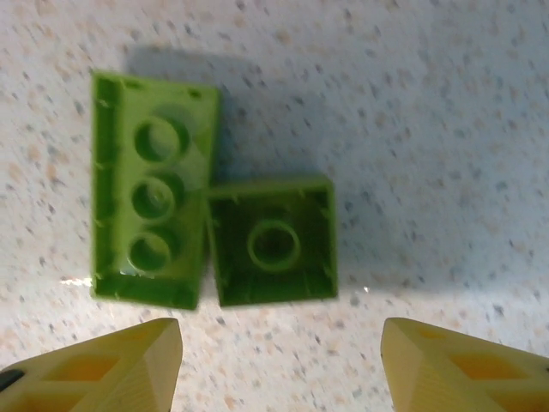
In a copy of this image mirrored left-to-right, is the square green brick seen at (273, 242) to the left or right of the long light green plastic brick seen at (153, 223)?
Answer:
left
Dragging the mouse pointer from the long light green plastic brick seen at (153, 223) to the square green brick seen at (273, 242) in this image, which way would it move, left or right?
Answer:
right
